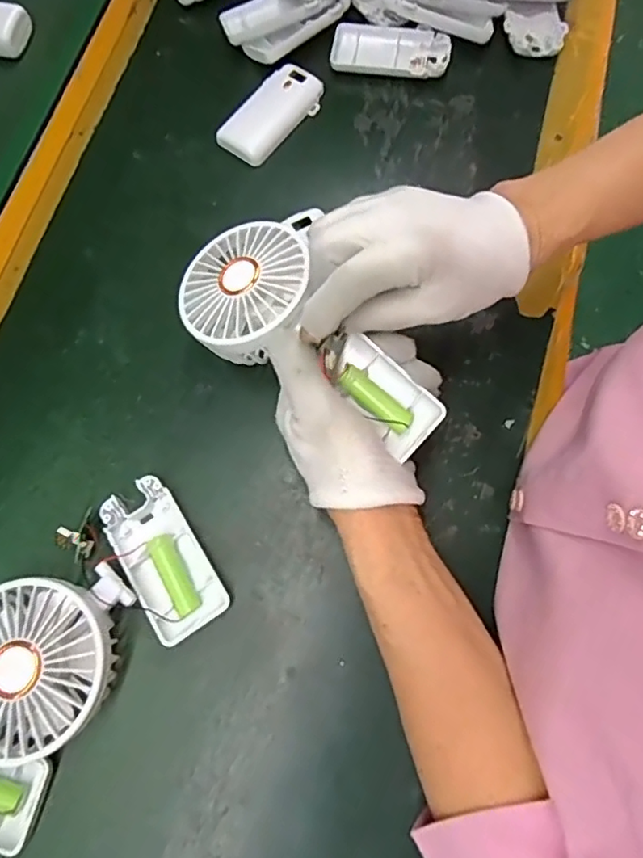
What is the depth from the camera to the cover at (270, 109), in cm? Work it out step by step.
Opposite edges: (313, 74), (232, 155)
True span across the line of sight ≈ 9.2 cm
Span in pixels = √((313 - 232)² + (155 - 74)²) = 115 px
Focal length ≈ 580 px
Depth = focal length · true span / span in pixels = 580 · 9.2 / 115 = 46.4 cm
